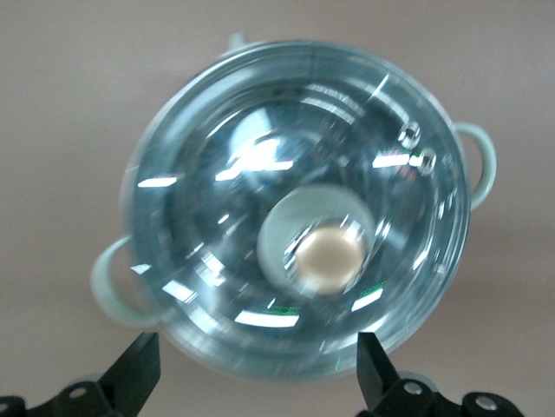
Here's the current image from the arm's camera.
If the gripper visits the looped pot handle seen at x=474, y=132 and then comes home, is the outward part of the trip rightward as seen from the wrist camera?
yes
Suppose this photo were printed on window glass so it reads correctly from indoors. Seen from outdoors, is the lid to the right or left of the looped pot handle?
right
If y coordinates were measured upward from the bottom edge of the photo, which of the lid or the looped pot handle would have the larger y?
the looped pot handle
